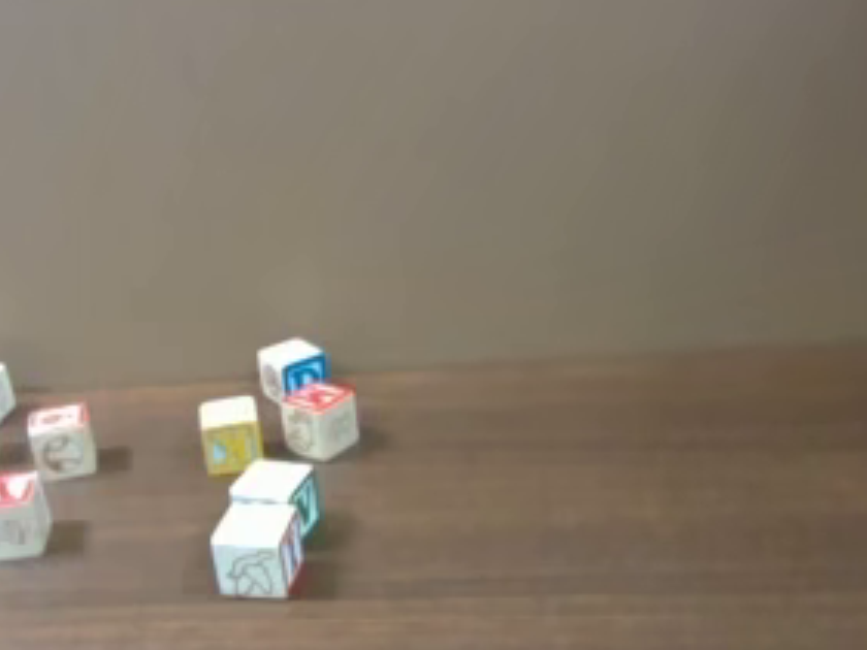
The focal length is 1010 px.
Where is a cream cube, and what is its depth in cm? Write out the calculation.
Location: (255, 540)
Edge pixels: (257, 506), (257, 595)
Apparent span = 595 - 506 = 89 px
Real span ≈ 3.8 cm
Distance from the camera = focal length · real span / apparent span = 1010 · 3.8 / 89 = 43.1 cm
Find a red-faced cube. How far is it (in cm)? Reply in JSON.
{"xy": [317, 413], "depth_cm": 52.8}
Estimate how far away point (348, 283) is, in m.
0.616
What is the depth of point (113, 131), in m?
0.579
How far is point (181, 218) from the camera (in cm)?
60.1
